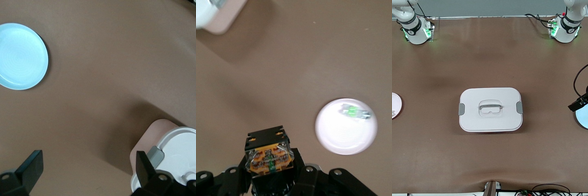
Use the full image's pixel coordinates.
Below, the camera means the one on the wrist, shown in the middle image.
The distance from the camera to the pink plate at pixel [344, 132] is 53.6 cm.
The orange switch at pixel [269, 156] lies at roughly 12.0 cm from the camera.
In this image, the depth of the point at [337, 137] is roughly 53.6 cm.
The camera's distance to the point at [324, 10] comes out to 51.8 cm.
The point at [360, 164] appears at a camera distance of 54.3 cm.
